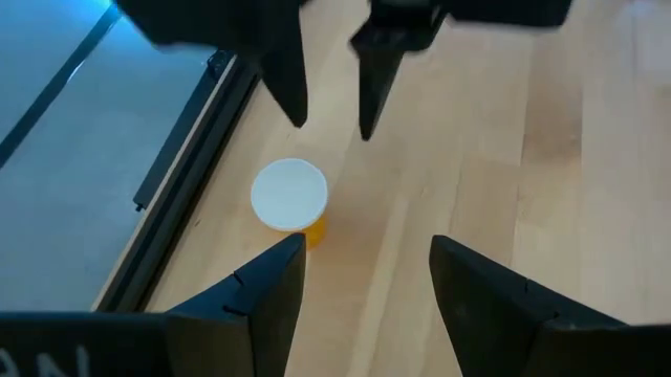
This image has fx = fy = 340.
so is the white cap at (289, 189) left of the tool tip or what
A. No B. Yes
B
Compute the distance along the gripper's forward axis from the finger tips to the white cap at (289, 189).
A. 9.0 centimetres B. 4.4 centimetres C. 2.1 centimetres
A
